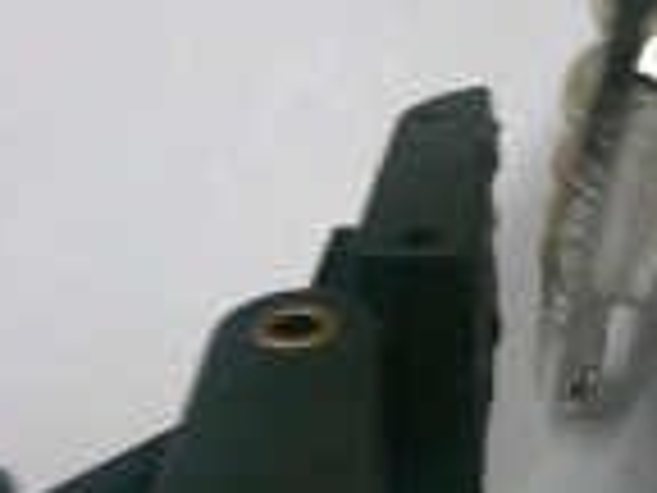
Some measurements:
Work out how far the surface at (216, 184) is from the camera's viewpoint.
[1] 11.4 cm
[2] 19.5 cm
[2] 19.5 cm
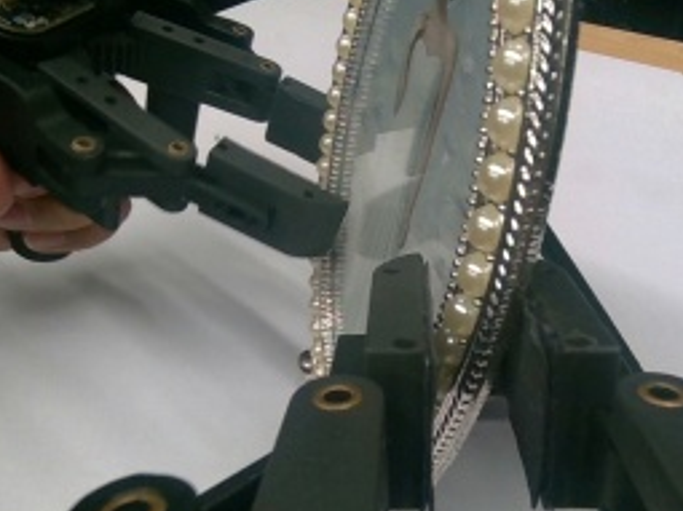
Work out how far the surface at (116, 175) is from the camera's viewpoint.
[1] 11.7 cm
[2] 16.9 cm
[2] 16.9 cm
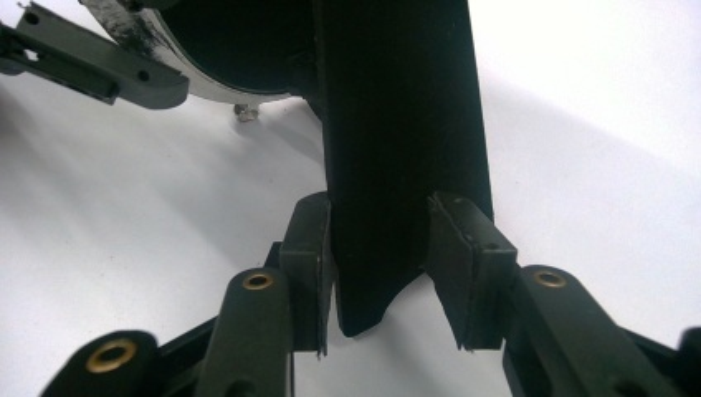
Work out how far the surface at (81, 153) is from the camera's viewpoint.
[1] 16.4 cm
[2] 34.1 cm
[1] 16.4 cm
